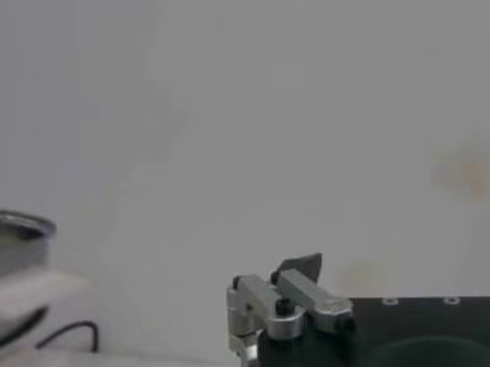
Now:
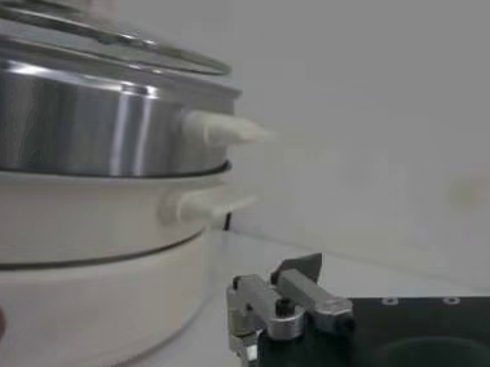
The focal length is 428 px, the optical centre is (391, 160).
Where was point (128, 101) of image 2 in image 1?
out of view
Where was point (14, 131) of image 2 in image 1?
out of view
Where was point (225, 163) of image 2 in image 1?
[30, 321]
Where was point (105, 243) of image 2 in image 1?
out of view
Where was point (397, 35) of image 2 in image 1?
[272, 124]
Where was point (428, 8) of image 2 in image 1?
[302, 94]
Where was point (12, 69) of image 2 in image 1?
out of view
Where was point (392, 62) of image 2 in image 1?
[269, 152]
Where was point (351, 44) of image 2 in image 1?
[224, 136]
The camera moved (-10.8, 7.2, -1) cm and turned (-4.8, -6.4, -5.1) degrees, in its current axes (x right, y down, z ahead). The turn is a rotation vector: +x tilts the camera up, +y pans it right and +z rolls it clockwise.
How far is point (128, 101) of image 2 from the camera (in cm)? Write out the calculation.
Same point in image 1: out of view, so can't triangulate
Depth ≈ 27.8 cm
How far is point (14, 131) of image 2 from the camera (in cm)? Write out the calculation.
Same point in image 1: out of view, so can't triangulate
Depth ≈ 23.8 cm
